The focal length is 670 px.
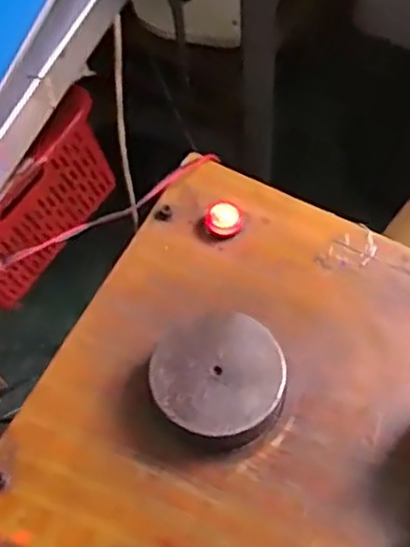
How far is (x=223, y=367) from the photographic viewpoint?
0.46 m

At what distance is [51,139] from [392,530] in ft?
2.44

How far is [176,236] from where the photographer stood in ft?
1.82

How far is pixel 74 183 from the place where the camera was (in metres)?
1.08

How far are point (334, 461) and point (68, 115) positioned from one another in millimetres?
689

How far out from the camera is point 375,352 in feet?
1.66

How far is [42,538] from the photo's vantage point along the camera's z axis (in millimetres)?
440

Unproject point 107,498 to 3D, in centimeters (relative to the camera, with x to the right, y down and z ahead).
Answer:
(-6.7, 15.6, 45.5)

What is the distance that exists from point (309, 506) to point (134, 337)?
179 millimetres

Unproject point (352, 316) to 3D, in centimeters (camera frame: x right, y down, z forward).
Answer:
(11.6, 3.5, 52.1)

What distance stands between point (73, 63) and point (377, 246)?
269mm

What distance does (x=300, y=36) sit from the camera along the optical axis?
1.51 metres

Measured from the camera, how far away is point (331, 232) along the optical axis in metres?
0.56

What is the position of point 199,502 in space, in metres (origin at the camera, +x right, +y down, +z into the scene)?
(-0.004, 0.160, 0.453)

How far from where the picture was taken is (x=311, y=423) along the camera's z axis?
47.6cm

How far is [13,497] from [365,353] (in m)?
0.28

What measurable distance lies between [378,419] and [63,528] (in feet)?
0.77

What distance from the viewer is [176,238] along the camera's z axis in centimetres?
55.5
